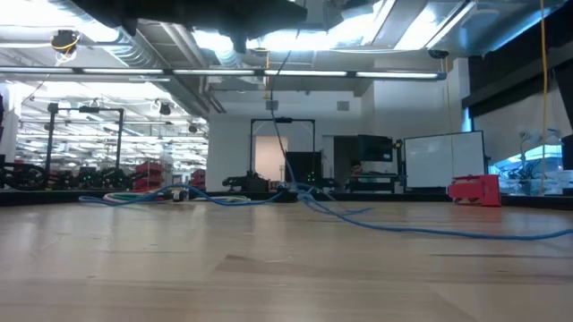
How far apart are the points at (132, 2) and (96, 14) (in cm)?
6.2
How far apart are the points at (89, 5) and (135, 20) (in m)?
0.048
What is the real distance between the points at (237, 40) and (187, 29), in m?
0.092
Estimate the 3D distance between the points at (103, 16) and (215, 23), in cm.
14.3
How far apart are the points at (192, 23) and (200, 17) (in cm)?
1.7
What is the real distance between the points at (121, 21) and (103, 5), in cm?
4.0
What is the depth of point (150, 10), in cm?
33.2
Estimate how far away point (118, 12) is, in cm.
32.3
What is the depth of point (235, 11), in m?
0.288
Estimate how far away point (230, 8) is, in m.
0.283
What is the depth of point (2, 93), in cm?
40.1
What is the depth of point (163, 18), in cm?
34.2
